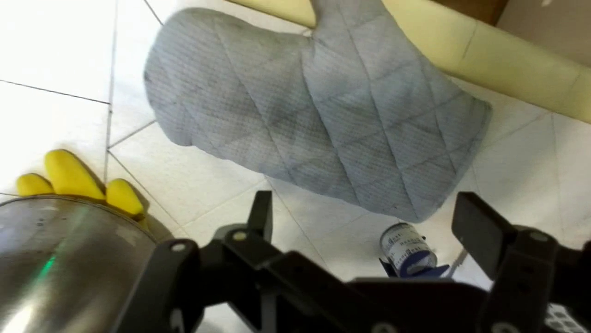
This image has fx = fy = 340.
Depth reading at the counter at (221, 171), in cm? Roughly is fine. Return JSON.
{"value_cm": 34}
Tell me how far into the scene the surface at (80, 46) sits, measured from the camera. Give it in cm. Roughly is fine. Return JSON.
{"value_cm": 26}
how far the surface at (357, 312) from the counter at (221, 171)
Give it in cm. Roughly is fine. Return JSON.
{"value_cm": 28}
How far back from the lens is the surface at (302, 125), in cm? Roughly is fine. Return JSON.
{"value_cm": 33}
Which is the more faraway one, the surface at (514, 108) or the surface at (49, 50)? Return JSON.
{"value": "surface at (514, 108)"}
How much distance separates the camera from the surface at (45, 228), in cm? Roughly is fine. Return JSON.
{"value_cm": 27}
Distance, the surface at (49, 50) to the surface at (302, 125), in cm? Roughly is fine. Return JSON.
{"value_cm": 21}
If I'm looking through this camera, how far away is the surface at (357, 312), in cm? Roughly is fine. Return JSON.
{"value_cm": 7}
